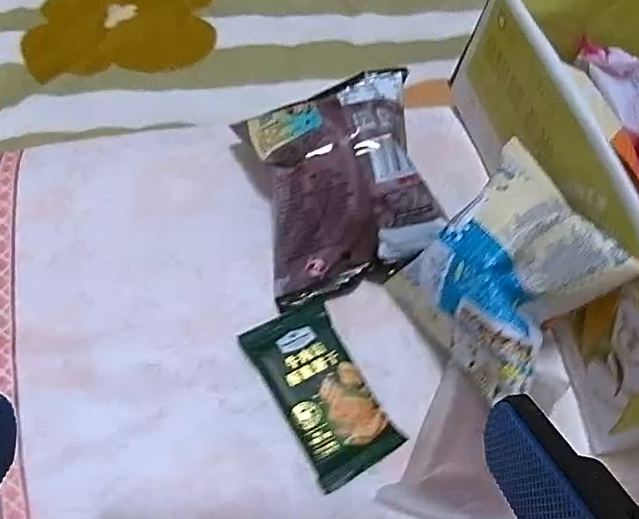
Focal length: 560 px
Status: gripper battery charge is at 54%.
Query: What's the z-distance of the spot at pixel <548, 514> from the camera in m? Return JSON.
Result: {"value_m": 0.085}
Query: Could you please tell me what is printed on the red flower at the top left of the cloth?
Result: The flower at the top left is actually mustard-brown rather than red, and it has no visible print on it.
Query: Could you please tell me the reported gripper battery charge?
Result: It is 54%.
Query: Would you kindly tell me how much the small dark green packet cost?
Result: I can't tell from the photo what the packet cost.
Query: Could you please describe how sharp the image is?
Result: The image is somewhat soft and blurry, so much of the fine print is hard to read.
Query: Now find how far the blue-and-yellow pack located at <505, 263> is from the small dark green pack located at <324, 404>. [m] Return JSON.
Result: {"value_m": 0.120}
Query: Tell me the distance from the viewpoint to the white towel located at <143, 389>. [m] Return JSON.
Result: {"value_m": 0.287}
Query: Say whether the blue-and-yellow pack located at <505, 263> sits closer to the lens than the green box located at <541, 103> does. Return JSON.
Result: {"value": true}
